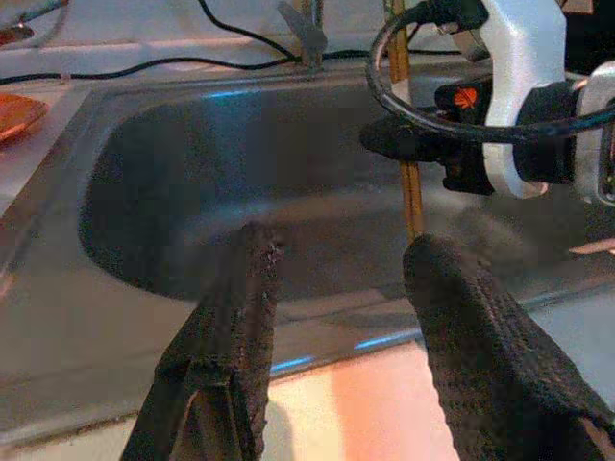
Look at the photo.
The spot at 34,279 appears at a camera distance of 6.5 inches.
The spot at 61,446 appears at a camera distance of 4.1 inches.
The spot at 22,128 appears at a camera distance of 10.9 inches.
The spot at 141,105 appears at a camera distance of 14.7 inches.
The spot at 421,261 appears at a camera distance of 3.8 inches.
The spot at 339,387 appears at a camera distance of 4.6 inches.
